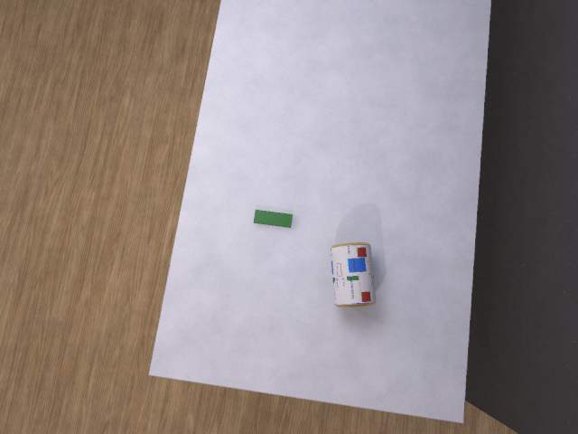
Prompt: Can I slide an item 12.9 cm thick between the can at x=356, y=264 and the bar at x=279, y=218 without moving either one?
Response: Nope.

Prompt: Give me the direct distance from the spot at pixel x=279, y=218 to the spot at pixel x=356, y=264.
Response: 17.6 cm.

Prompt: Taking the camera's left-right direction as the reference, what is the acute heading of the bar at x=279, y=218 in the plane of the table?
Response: 7 degrees.

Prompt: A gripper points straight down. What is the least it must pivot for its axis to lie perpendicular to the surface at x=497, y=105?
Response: 90 degrees.

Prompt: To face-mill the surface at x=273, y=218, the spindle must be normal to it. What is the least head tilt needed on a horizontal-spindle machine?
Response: 90 degrees.

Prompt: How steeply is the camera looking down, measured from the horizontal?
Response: 80 degrees.

